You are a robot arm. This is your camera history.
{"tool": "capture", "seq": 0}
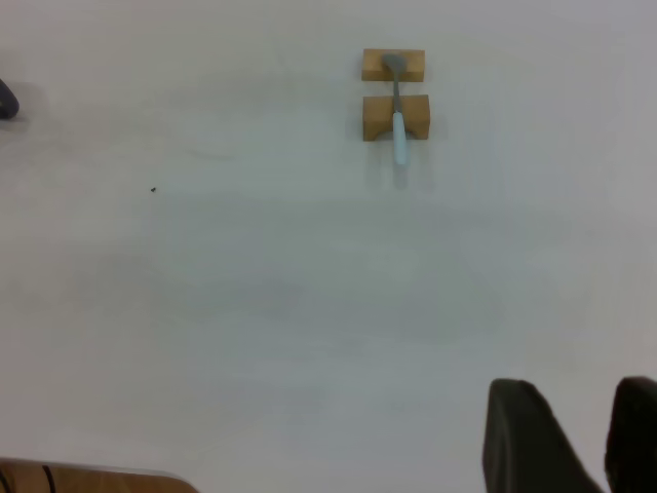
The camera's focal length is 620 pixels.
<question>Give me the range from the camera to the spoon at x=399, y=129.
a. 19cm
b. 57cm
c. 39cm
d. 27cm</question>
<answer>b</answer>
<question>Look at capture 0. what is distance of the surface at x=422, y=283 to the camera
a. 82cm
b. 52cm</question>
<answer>b</answer>
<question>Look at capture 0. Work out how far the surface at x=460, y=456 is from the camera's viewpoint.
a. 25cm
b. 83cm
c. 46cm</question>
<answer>c</answer>
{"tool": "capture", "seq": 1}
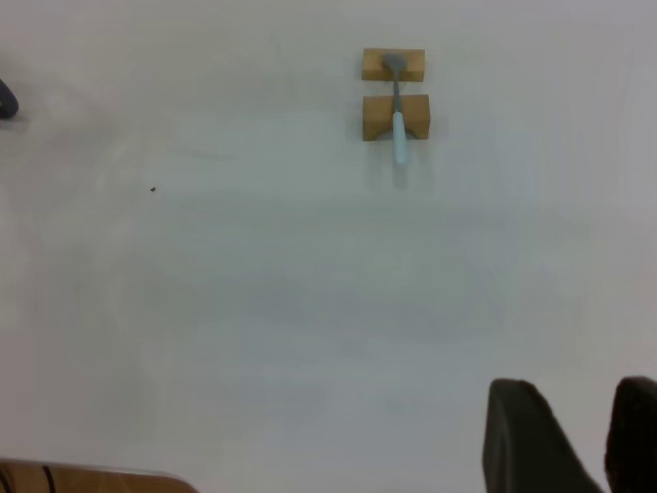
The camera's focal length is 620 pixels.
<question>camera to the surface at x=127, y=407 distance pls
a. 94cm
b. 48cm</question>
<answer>b</answer>
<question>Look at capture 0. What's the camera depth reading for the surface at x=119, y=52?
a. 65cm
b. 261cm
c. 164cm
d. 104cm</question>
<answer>a</answer>
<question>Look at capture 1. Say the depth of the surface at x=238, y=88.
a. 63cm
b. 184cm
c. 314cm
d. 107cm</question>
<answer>a</answer>
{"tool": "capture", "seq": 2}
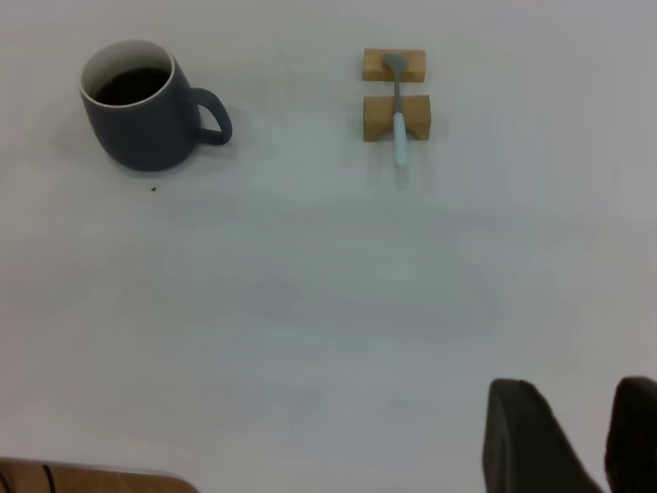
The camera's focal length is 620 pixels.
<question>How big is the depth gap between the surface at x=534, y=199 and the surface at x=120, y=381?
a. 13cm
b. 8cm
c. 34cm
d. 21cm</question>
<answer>b</answer>
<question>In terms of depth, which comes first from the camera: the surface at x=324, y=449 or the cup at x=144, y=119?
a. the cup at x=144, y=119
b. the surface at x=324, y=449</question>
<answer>b</answer>
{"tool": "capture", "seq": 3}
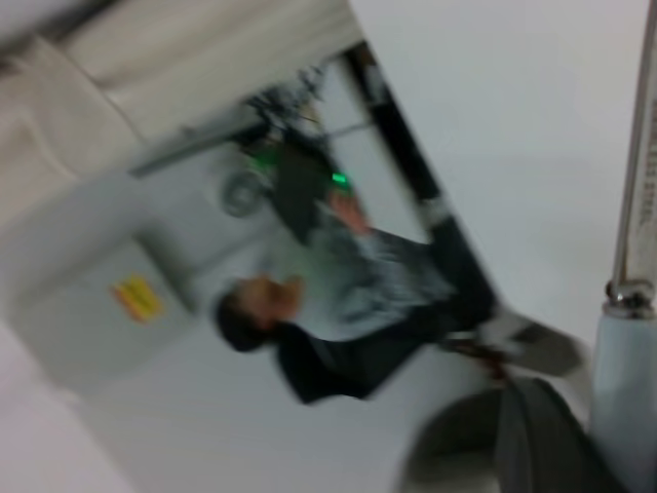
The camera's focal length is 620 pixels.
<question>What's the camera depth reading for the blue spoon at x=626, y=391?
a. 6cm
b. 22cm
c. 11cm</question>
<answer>c</answer>
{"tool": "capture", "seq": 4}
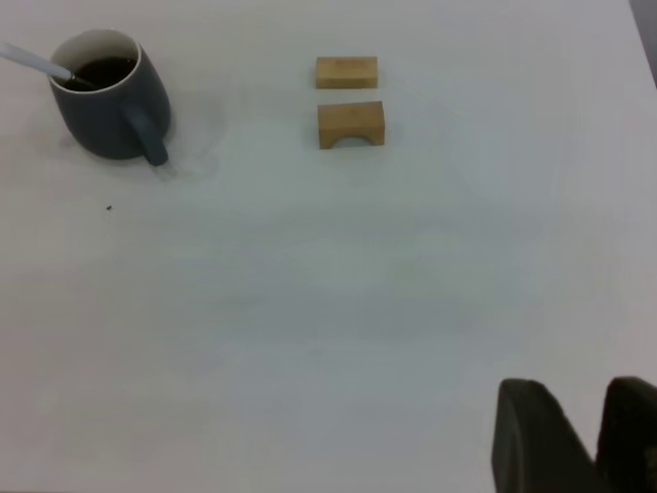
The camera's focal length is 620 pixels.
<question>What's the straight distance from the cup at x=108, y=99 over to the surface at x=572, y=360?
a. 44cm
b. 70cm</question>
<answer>a</answer>
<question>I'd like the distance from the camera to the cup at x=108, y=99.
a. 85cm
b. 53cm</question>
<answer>b</answer>
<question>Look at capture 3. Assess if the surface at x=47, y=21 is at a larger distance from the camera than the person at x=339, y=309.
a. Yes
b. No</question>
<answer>b</answer>
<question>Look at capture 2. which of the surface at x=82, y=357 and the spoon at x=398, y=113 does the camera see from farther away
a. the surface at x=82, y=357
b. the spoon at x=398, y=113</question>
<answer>b</answer>
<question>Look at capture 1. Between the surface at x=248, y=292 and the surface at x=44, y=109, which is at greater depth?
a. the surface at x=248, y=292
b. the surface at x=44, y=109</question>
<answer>b</answer>
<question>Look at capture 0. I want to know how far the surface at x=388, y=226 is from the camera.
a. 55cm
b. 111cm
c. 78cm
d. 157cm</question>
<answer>a</answer>
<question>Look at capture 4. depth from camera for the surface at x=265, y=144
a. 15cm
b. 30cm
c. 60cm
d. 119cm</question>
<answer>c</answer>
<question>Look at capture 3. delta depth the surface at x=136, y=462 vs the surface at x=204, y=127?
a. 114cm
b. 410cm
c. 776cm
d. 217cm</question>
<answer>a</answer>
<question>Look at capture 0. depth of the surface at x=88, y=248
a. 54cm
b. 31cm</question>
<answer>a</answer>
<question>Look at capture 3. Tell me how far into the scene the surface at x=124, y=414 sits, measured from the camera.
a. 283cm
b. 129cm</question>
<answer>a</answer>
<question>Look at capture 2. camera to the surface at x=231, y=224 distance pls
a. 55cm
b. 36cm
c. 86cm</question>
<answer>a</answer>
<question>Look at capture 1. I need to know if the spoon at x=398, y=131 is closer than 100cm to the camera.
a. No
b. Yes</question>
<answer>b</answer>
